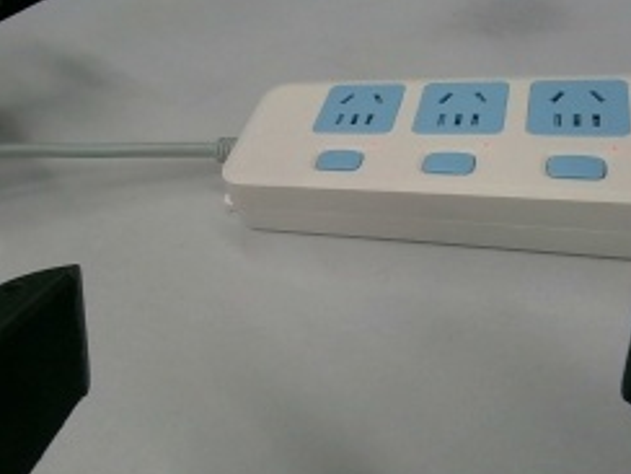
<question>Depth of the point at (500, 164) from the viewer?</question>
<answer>20.0 cm, roughly.</answer>
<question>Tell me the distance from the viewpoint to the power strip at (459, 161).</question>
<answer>Depth: 20.5 cm.</answer>
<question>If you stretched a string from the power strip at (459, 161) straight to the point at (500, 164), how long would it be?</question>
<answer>About 1.4 cm, straight-line.</answer>
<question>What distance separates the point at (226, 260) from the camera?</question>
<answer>23.8 cm.</answer>
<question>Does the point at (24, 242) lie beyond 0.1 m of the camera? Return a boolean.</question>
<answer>True</answer>
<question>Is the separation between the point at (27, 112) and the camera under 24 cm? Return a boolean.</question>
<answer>False</answer>
